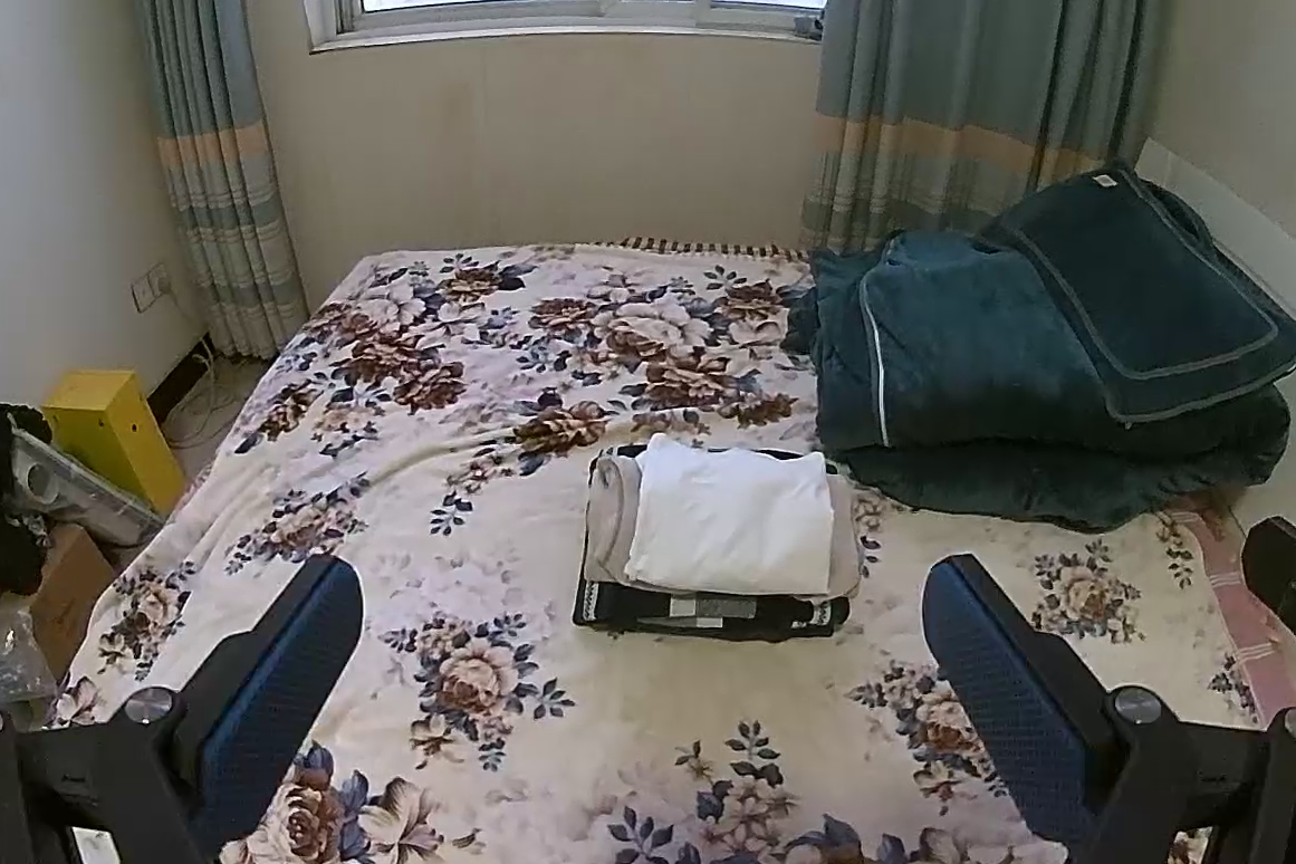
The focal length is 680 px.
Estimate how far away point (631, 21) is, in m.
1.56
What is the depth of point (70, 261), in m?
1.35
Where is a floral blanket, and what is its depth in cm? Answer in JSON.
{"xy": [579, 836], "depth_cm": 56.2}
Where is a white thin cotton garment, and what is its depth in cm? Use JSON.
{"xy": [722, 518], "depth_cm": 70.6}
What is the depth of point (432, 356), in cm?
122.9
